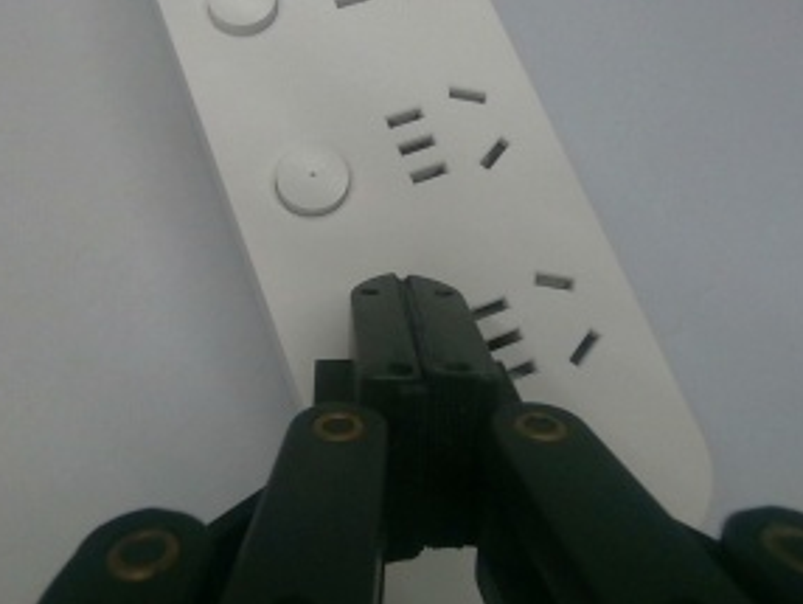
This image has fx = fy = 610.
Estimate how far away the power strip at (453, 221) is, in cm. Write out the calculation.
Physical size ≈ 6.5 cm
Edge pixels: (269, 311), (570, 165)
Size in pixels = √((570 - 269)² + (311 - 165)²) = 335 px
Distance from the camera = focal length · physical size / size in pixels = 610 · 6.5 / 335 = 11.8 cm
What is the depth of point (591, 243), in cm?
11.6
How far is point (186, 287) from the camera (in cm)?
14.3
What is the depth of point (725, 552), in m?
0.06
